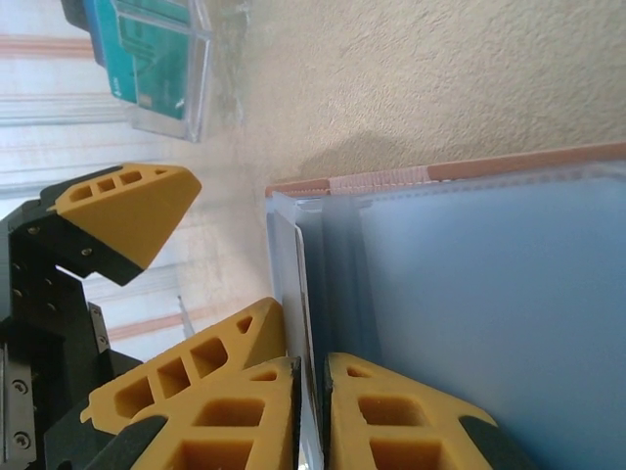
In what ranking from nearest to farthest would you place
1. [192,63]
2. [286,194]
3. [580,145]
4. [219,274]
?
1. [580,145]
2. [286,194]
3. [192,63]
4. [219,274]

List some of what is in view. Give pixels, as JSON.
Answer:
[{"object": "credit card", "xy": [289, 265]}]

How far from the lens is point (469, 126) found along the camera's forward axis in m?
0.067

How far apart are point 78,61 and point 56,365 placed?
0.670 meters

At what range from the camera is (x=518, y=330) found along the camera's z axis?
63mm

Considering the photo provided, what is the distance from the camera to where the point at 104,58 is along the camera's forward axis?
10.48 inches

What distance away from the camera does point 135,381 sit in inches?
4.46

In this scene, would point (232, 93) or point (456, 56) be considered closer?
point (456, 56)

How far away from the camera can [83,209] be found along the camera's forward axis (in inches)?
7.05

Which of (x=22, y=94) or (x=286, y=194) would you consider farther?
(x=22, y=94)

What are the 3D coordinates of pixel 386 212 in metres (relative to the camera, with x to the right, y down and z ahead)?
(0.017, -0.004, 0.086)

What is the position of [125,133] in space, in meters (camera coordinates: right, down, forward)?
(-0.337, -0.180, 0.698)

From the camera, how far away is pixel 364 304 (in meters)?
0.095

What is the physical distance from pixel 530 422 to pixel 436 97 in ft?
0.194

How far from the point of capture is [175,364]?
117 millimetres

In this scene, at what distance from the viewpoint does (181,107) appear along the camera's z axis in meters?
0.291

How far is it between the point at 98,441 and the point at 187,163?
0.304 meters

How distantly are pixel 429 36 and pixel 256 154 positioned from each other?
0.376 feet
